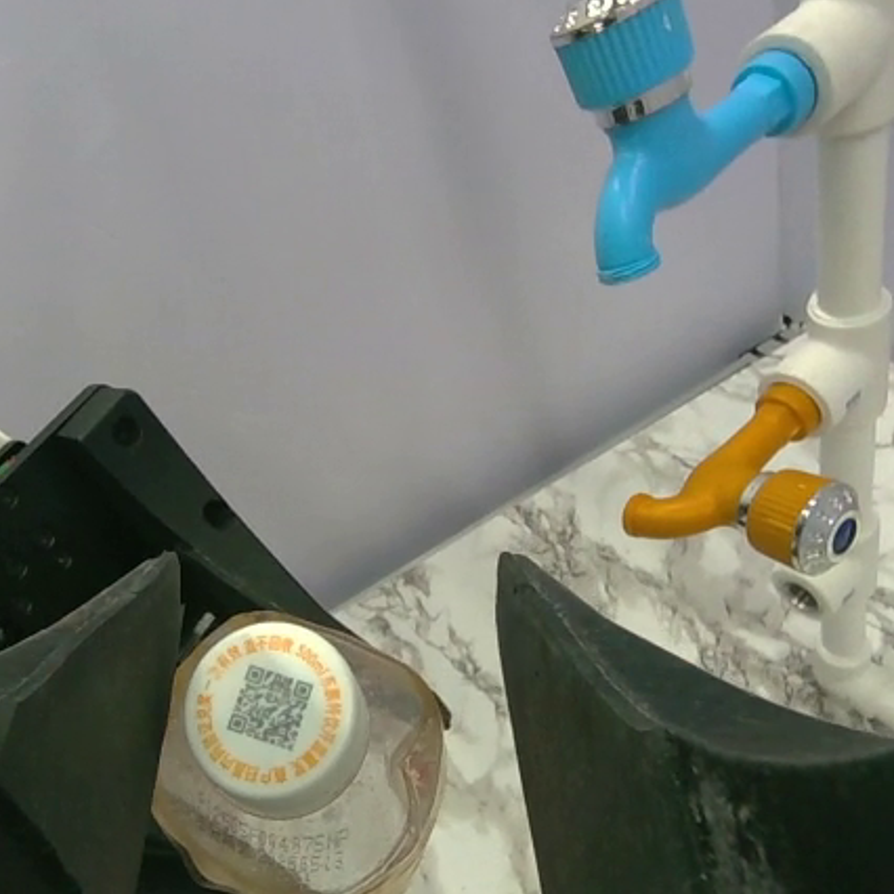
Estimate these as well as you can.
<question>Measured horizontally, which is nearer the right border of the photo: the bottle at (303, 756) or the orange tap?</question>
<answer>the orange tap</answer>
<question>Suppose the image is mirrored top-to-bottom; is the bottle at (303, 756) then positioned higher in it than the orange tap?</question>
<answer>yes</answer>
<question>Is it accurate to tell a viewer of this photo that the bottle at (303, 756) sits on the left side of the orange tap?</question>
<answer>yes</answer>
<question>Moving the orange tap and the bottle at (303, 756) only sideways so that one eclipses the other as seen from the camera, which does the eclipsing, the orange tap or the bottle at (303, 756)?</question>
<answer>the bottle</answer>
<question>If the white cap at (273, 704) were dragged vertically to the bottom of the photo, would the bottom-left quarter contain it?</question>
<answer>yes</answer>
